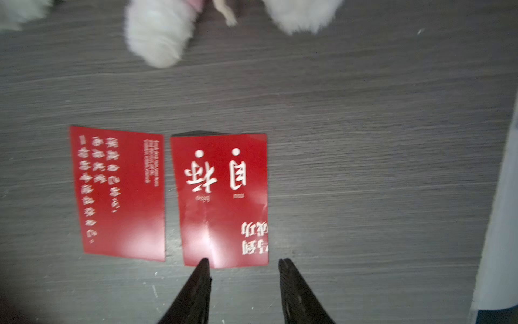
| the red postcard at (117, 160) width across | 10 centimetres |
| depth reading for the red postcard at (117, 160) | 19 centimetres |
